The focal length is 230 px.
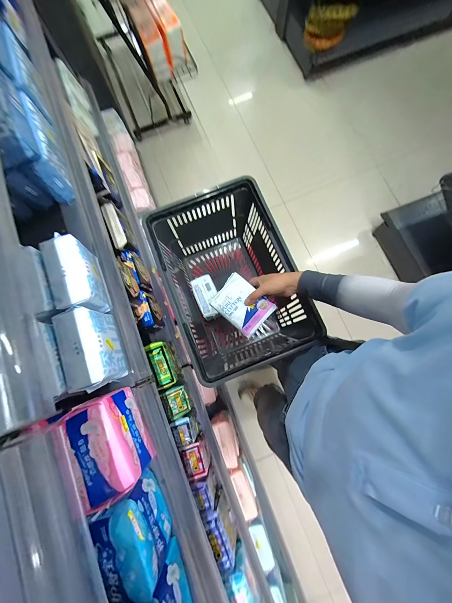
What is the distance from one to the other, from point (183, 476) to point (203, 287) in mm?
479

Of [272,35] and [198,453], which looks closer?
[198,453]

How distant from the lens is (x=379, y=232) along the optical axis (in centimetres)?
113.5

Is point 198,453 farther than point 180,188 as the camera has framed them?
No

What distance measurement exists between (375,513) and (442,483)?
0.200 ft

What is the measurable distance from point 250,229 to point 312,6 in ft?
6.08

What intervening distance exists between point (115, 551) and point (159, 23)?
1.72 meters

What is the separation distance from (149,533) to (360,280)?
490 mm

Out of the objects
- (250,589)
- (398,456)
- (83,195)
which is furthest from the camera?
(250,589)

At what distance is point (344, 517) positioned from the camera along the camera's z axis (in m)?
0.21

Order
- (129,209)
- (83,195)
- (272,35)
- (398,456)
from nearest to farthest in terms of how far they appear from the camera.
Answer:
(398,456), (83,195), (129,209), (272,35)

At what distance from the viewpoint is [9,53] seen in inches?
16.16

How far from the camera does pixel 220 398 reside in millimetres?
1024

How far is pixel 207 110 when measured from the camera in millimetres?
1388

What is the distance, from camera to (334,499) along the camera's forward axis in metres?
0.23

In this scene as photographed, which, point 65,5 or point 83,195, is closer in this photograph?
point 83,195

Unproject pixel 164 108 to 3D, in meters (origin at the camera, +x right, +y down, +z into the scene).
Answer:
(-0.357, -1.119, 1.360)

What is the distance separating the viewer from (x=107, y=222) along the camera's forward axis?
724mm

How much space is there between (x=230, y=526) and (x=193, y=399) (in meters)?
0.32

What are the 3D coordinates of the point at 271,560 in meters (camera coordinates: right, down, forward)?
(0.148, 0.840, 0.760)

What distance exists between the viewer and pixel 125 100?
1421mm

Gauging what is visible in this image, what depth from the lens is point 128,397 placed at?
1.246 ft

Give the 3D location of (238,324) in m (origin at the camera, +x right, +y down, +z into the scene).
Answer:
(0.028, 0.053, 0.533)
